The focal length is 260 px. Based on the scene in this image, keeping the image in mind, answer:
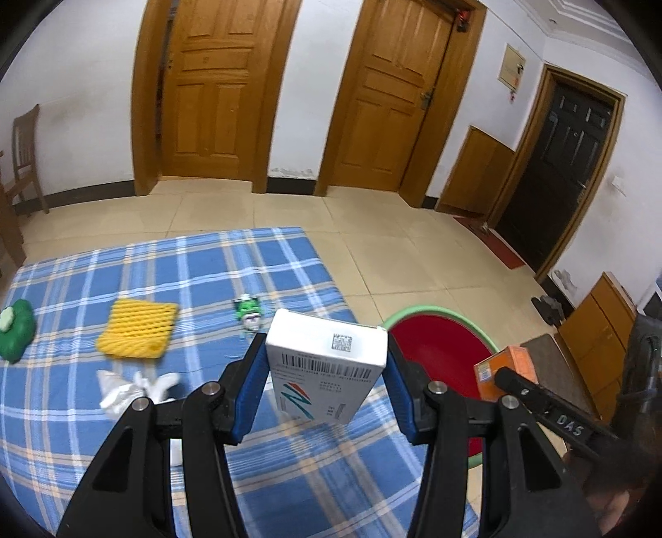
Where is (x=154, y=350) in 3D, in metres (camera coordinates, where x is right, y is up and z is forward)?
(-0.164, -0.072, 0.193)

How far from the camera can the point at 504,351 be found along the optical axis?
0.591 feet

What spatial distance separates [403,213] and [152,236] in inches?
70.61

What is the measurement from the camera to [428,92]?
64.27 inches

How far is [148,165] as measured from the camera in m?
1.36

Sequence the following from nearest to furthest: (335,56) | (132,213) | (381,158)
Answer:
(335,56)
(132,213)
(381,158)

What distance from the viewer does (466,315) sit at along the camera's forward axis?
1201 mm

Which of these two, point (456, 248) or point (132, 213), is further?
point (456, 248)

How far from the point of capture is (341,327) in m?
0.11

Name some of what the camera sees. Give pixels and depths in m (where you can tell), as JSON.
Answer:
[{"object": "yellow foam mesh sleeve", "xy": [139, 333]}, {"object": "blue plaid tablecloth", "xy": [166, 282], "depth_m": 0.275}, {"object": "small green-and-white wrapper", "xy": [248, 313], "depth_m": 0.255}, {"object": "red-green logo", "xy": [297, 401], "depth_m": 0.138}, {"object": "crumpled white tissue", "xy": [133, 389], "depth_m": 0.130}]

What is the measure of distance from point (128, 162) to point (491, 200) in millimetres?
3261

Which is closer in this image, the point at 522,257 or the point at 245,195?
the point at 245,195

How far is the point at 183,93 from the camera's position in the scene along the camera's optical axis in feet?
4.11

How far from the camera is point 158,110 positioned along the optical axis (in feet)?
4.24

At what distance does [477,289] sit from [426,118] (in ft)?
4.86

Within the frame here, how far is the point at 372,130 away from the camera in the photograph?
5.855 feet

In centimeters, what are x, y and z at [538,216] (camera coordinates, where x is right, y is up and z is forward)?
(206.7, 56.3, 182.9)

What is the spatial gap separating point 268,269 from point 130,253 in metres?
0.21
